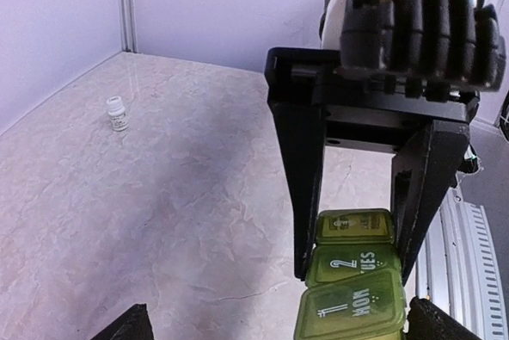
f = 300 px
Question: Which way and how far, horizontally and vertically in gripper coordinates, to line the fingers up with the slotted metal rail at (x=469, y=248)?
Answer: Right by 0.26 meters and down by 0.15 meters

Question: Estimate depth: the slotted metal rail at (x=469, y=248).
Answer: 0.34 meters

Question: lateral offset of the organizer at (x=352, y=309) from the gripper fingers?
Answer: Right by 0.03 meters

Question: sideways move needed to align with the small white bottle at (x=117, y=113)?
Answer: Left by 0.25 meters

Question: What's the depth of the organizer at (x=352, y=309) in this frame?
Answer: 0.10 meters

